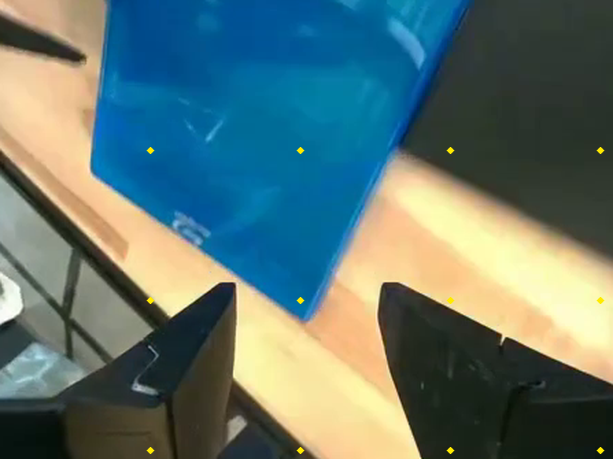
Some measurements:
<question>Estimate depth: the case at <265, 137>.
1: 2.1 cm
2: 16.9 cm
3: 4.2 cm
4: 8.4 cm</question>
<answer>2</answer>
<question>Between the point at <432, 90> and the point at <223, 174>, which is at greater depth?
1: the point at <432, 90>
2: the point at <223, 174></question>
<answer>2</answer>
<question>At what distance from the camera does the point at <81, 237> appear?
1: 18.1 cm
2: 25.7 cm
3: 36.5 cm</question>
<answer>2</answer>
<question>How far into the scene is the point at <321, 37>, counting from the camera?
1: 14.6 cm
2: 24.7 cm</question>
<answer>1</answer>
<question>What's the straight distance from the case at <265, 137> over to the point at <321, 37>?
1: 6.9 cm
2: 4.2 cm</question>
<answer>2</answer>
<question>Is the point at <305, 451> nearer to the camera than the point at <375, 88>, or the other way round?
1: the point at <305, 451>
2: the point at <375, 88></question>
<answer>2</answer>
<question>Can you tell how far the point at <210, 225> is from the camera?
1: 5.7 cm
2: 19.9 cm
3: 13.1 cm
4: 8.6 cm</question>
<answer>2</answer>
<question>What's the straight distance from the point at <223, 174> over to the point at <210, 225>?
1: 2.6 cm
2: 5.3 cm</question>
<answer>1</answer>
